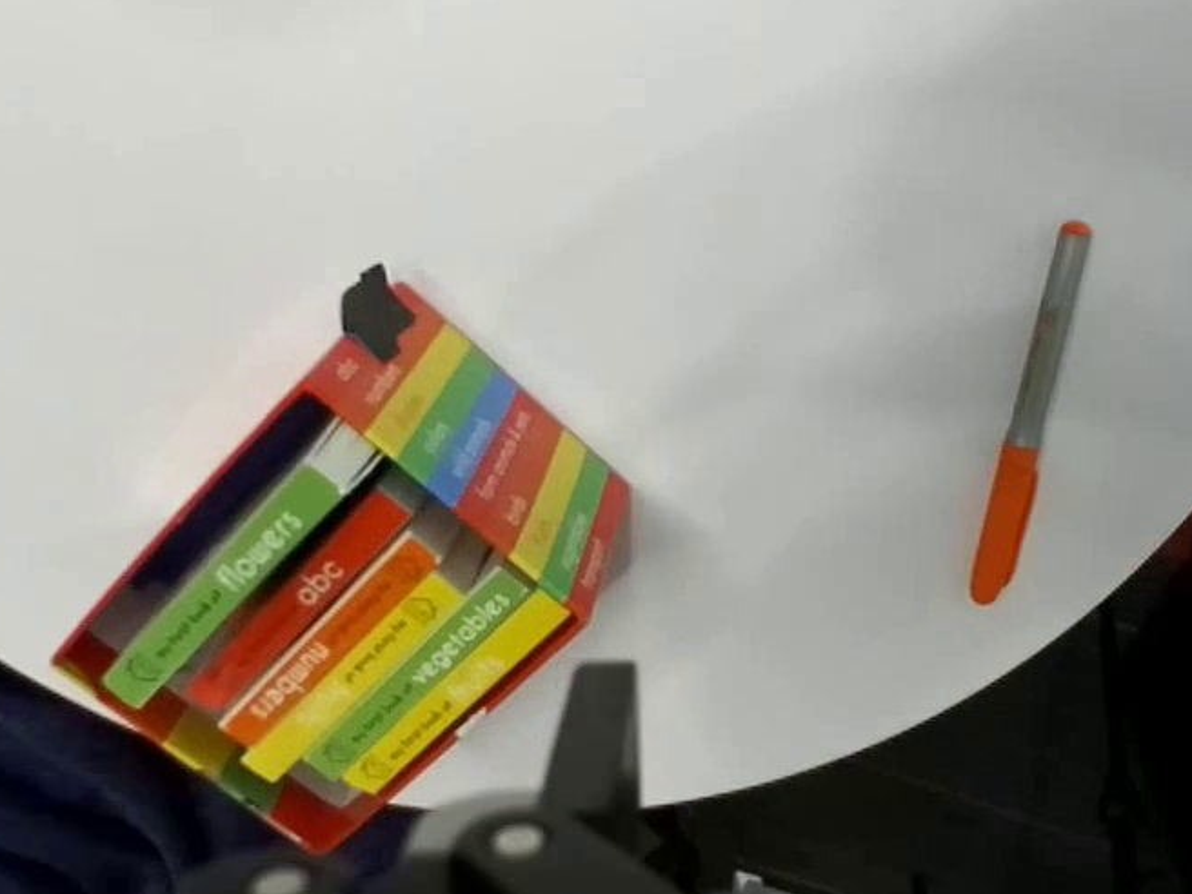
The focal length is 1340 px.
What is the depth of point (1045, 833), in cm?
152.9
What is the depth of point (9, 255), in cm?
44.9
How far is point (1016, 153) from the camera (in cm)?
41.6
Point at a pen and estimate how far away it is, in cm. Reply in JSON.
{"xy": [1034, 411], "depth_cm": 45.0}
